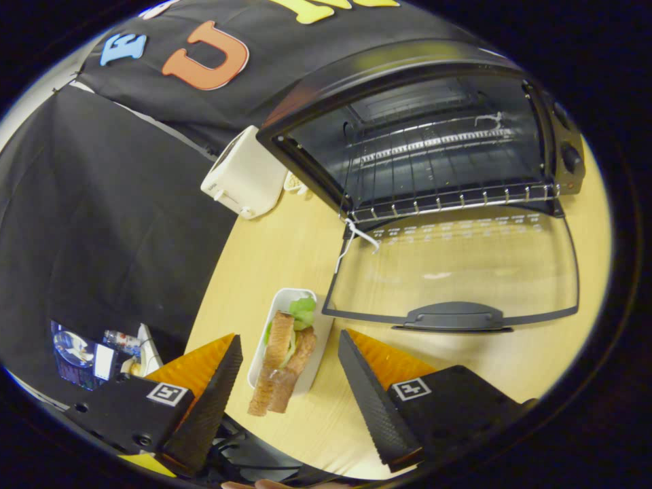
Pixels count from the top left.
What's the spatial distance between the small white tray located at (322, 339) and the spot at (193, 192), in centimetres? About 75.7 centimetres, straight-line.
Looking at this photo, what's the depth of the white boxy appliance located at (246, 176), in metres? The camera is 0.411 metres from the white boxy appliance located at (246, 176).
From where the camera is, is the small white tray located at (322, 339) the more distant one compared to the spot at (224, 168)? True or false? false
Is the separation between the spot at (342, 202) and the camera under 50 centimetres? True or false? true
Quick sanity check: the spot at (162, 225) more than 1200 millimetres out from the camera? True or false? false
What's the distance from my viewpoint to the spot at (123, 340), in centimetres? Around 45.8 centimetres.
